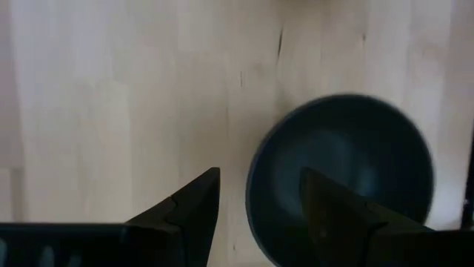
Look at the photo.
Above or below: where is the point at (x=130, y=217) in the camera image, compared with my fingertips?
In the camera image, the point at (x=130, y=217) is below the fingertips.

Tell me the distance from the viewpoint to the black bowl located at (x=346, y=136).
That's 23.7 cm.

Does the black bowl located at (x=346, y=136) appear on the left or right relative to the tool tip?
Easy: right.

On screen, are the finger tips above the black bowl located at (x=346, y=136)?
No.

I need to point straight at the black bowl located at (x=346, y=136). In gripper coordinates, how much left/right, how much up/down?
Move 9.6 cm right and 2.6 cm down.

